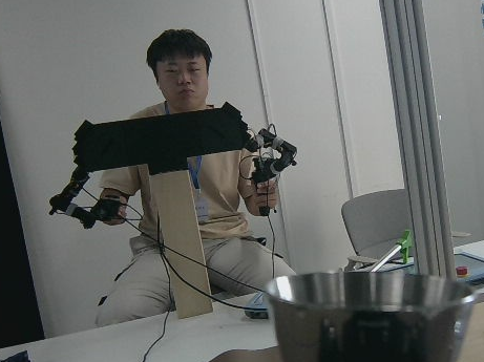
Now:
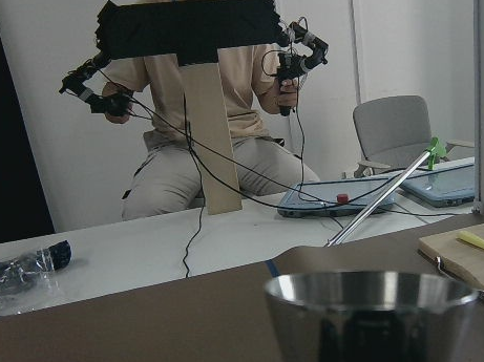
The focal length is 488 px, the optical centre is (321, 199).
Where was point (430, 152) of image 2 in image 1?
[402, 245]
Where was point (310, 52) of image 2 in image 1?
[279, 156]
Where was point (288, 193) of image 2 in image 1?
[257, 294]
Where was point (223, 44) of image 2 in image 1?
[192, 153]
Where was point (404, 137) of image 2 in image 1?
[395, 230]
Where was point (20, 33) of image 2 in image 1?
[25, 149]
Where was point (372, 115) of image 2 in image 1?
[360, 210]
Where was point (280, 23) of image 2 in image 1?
[249, 131]
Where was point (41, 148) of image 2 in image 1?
[39, 257]
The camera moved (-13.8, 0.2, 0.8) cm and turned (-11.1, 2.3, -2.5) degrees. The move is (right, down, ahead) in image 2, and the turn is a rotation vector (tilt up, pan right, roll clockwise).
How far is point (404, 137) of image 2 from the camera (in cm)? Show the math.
Match in image 1: (395, 230)
Lens distortion: small
Corrected for the turn = (395, 230) rotated by (11.1, -2.3, 2.5) degrees = (376, 138)
Shift in x = 376 - 404 = -28 px
Pixels from centre = 376 - 321 = 55 px
Depth = (focal length * move right - pixels from centre * move ahead) / shift = (488 * (-13.8) - 55 * 0.8) / (-28) = (-6734.4 - 44) / (-28) = -6778.4 / (-28) = 242.1 cm
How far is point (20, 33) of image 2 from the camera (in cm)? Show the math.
Match in image 1: (25, 149)
Lens distortion: small
Corrected for the turn = (25, 149) rotated by (11.1, -2.3, 2.5) degrees = (-11, 33)
Shift in x = -11 - 20 = -31 px
Pixels from centre = -11 - 321 = -332 px
Depth = (focal length * move right - pixels from centre * move ahead) / shift = (488 * (-13.8) - (-332) * 0.8) / (-31) = (-6734.4 - (-265.6)) / (-31) = -6468.8 / (-31) = 208.7 cm
